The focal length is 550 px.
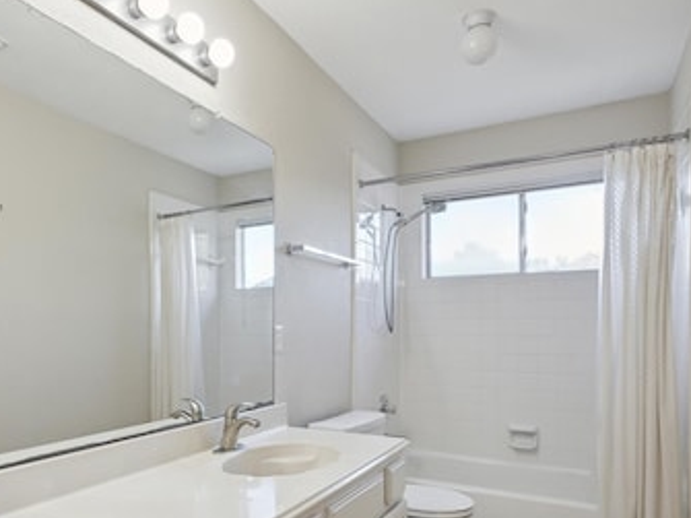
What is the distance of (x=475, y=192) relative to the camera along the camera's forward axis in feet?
11.4

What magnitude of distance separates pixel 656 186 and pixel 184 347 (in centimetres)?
215

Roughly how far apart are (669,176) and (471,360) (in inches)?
53.5

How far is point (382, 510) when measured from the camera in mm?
1704

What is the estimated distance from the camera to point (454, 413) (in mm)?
3341

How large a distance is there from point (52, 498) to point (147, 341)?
51 centimetres

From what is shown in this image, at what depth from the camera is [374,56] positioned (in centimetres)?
261

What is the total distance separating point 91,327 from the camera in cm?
132

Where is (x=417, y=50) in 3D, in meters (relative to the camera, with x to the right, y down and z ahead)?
(0.28, -0.88, 2.57)

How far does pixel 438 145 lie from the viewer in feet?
11.9

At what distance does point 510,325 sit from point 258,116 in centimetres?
198

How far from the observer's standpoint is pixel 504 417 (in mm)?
3240

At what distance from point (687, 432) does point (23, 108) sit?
2611 millimetres

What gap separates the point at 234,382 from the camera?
1860mm

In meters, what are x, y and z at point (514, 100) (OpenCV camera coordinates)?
(0.85, -0.80, 3.16)

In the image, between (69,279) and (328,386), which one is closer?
(69,279)

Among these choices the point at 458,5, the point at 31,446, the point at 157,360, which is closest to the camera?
the point at 31,446

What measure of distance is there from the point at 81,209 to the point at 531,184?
2.65 meters

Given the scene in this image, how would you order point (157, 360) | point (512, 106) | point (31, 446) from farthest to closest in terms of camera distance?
point (512, 106) → point (157, 360) → point (31, 446)

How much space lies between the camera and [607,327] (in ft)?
8.79

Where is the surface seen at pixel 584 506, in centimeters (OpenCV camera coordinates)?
(111, 118, 263)

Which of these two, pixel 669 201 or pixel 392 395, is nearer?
pixel 669 201

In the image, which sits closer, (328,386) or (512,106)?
(328,386)
